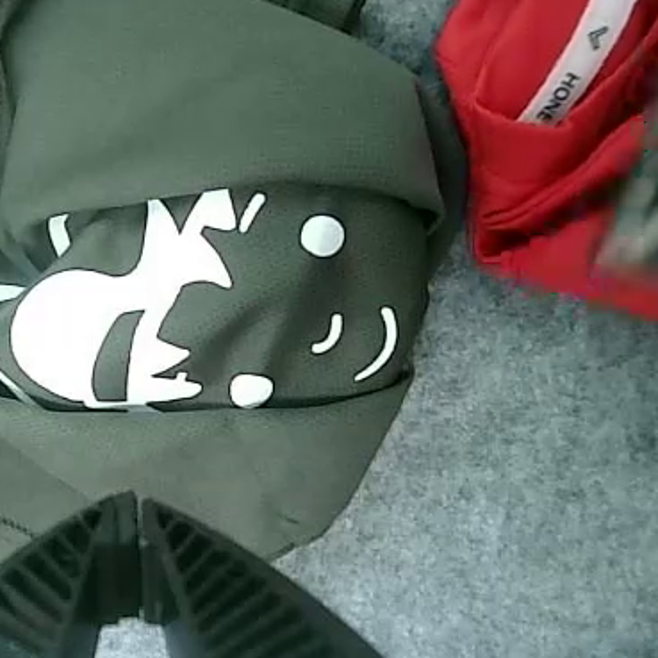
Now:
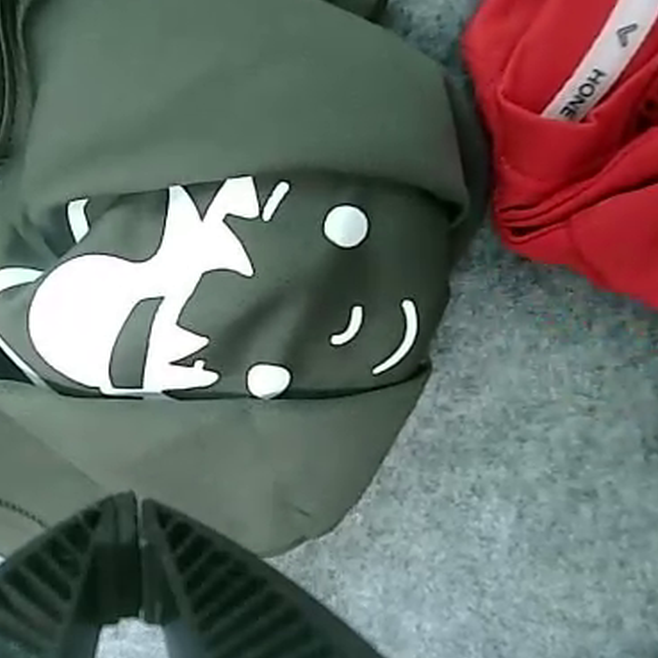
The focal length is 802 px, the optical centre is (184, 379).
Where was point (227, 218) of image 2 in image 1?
[204, 231]
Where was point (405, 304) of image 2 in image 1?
[384, 311]
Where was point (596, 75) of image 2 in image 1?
[570, 79]
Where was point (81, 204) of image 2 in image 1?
[61, 219]
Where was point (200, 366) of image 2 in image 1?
[182, 378]
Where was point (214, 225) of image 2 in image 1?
[192, 238]
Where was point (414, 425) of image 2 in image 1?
[400, 429]
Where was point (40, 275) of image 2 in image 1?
[21, 291]
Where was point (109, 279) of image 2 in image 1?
[90, 293]
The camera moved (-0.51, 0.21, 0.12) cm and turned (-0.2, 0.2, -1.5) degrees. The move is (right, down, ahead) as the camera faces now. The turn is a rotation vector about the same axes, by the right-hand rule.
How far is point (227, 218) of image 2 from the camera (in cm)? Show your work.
Same point in image 1: (204, 231)
Lens distortion: small
With the camera's turn undone = (204, 231) rotated by (0.2, -0.2, 1.5) degrees = (205, 229)
Disparity in x = 205 - 227 = -22 px
Pixels from centre = 205 - 184 = 21 px
Depth = (focal length * move right - pixels from centre * move ahead) / disparity = (802 * (-0.51) - 21 * 0.12) / (-22) = (-409.02 - 2.52) / (-22) = -411.54 / (-22) = 18.7 cm
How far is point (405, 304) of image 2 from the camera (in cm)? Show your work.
Same point in image 1: (384, 311)
Lens distortion: small
With the camera's turn undone = (384, 311) rotated by (0.2, -0.2, 1.5) degrees = (383, 313)
Disparity in x = 383 - 405 = -22 px
Pixels from centre = 383 - 184 = 199 px
Depth = (focal length * move right - pixels from centre * move ahead) / disparity = (802 * (-0.51) - 199 * 0.12) / (-22) = (-409.02 - 23.88) / (-22) = -432.9 / (-22) = 19.7 cm
